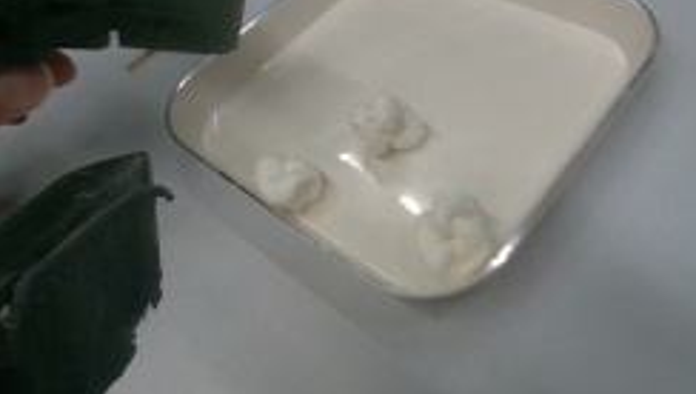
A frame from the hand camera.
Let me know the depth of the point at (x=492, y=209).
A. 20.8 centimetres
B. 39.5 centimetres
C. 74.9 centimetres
A. 20.8 centimetres
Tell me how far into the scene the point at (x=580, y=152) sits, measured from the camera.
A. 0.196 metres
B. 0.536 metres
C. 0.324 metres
A. 0.196 metres
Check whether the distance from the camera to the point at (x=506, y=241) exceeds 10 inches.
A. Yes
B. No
B. No
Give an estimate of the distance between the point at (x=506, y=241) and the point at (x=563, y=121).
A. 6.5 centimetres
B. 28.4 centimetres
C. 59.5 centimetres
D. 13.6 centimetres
A. 6.5 centimetres
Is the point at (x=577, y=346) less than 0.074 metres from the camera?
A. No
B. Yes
A. No
